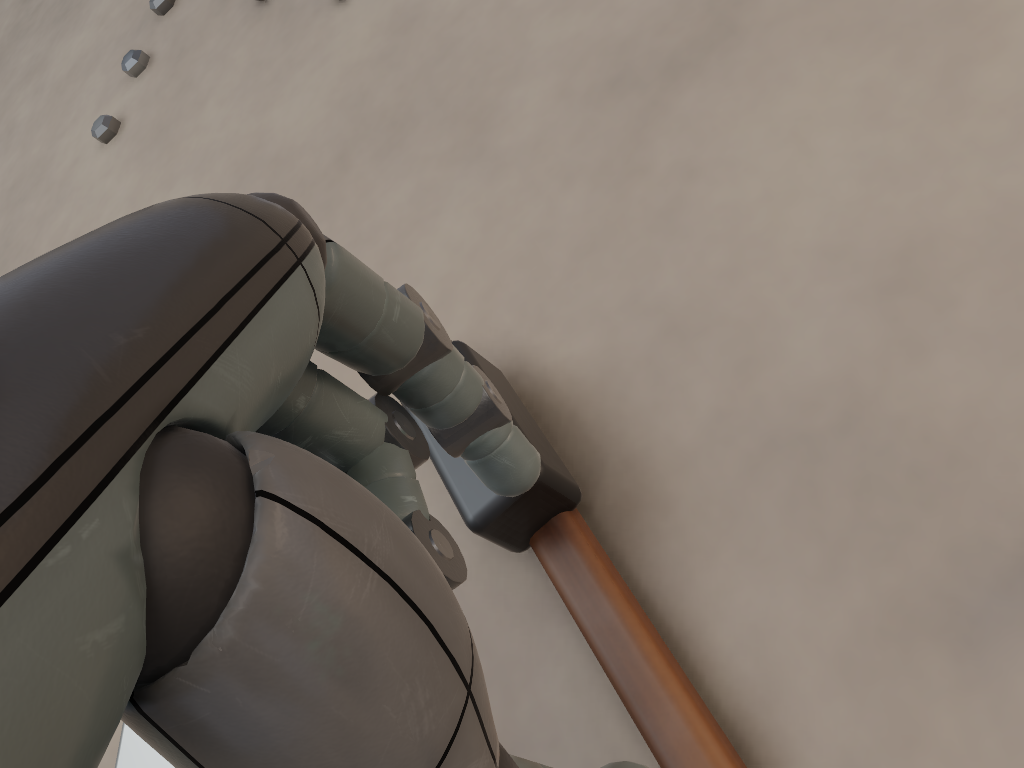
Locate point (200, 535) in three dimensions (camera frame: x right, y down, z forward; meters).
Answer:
(-0.030, 0.014, 0.083)

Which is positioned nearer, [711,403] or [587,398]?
[711,403]

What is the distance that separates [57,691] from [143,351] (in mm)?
36

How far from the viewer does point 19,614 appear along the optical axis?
0.212 feet

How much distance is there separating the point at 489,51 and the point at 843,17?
27.9 cm

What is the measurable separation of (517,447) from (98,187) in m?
0.933

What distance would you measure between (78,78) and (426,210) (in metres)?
0.799

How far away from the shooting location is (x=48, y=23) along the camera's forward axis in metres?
1.358

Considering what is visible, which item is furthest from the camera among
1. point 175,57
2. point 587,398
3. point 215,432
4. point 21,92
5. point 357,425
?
point 21,92

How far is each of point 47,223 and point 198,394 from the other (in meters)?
1.080

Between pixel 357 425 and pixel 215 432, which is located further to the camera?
pixel 357 425

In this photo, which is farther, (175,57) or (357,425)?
(175,57)

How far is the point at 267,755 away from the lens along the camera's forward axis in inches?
3.46

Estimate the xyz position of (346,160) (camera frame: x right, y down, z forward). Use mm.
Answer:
(-138, -187, 730)

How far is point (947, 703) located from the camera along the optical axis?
33.7 cm

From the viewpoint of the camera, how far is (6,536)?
2.61 inches

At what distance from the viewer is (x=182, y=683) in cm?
8.3

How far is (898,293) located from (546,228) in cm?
22.8

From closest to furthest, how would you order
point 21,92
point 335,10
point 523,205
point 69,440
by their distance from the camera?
point 69,440
point 523,205
point 335,10
point 21,92

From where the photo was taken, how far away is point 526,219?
58.0 cm

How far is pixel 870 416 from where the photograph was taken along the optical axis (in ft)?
1.312

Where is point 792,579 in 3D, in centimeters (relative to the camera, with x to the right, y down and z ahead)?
(12.5, 8.7, 38.9)

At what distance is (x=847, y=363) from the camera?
0.416 meters
